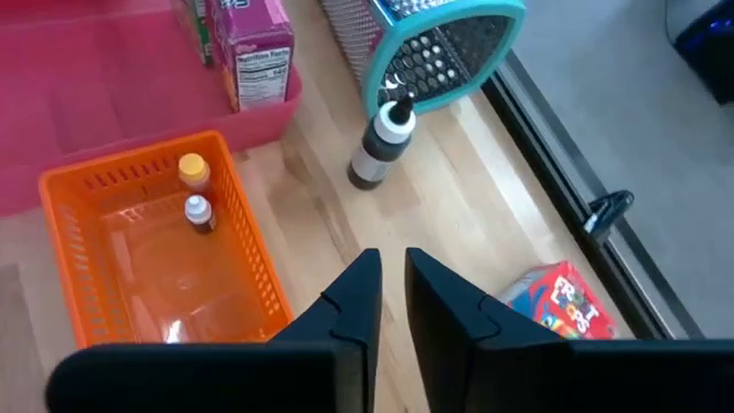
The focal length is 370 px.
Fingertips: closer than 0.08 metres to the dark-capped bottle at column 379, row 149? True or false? False
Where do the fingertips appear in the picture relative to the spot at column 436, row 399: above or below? Above
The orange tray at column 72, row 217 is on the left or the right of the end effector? Left
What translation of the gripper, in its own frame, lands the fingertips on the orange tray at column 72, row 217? Left 0.200 metres, then down 0.036 metres, then forward 0.124 metres
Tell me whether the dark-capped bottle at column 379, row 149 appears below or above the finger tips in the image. Above
